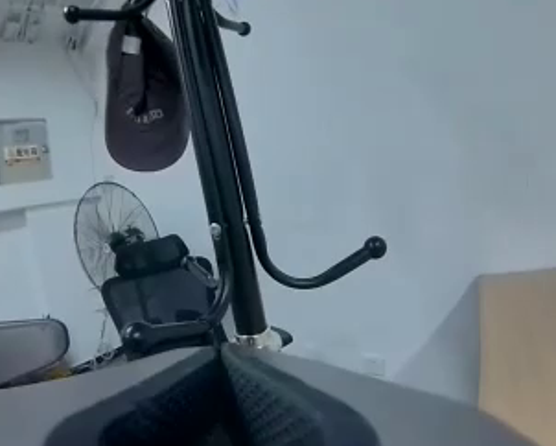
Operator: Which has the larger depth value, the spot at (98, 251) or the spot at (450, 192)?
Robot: the spot at (98, 251)
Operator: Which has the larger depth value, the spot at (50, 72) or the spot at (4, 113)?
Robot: the spot at (50, 72)
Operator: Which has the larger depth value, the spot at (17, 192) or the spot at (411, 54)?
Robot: the spot at (17, 192)
